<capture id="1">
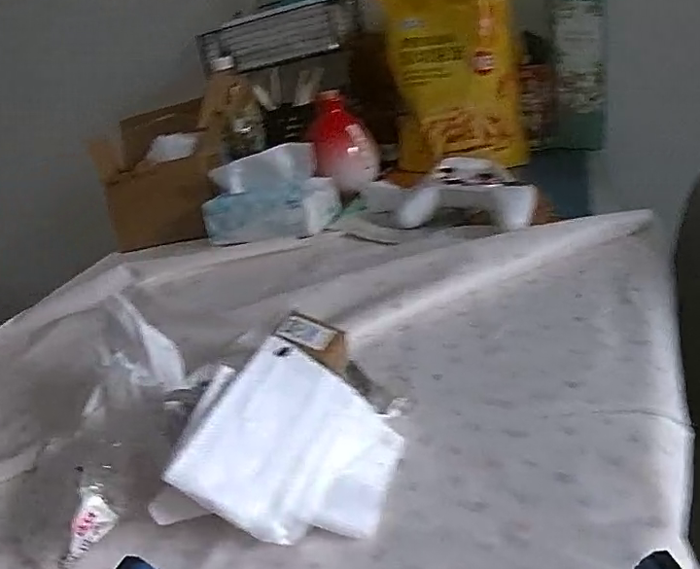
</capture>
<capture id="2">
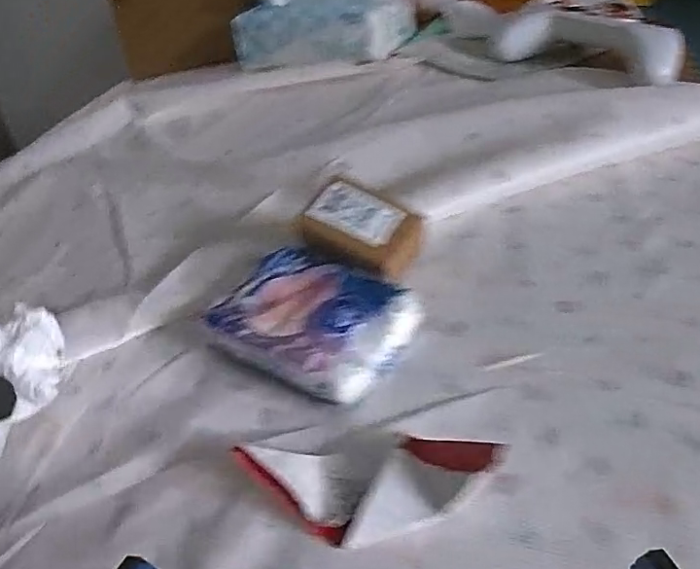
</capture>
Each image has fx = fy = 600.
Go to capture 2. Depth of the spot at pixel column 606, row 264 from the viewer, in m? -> 0.245
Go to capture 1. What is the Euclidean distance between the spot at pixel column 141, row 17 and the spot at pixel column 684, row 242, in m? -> 1.148
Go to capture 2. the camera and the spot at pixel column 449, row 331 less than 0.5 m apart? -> yep
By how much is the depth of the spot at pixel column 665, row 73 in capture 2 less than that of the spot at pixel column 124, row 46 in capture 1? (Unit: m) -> 0.859
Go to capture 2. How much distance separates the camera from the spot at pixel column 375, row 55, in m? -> 0.470
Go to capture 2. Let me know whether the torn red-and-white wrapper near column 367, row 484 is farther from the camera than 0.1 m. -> yep
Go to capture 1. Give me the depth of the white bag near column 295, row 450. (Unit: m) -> 0.277
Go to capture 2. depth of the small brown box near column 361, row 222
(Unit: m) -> 0.243
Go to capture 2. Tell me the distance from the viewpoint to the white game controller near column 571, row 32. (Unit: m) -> 0.419
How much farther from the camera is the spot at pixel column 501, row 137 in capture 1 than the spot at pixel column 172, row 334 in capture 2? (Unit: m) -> 0.574
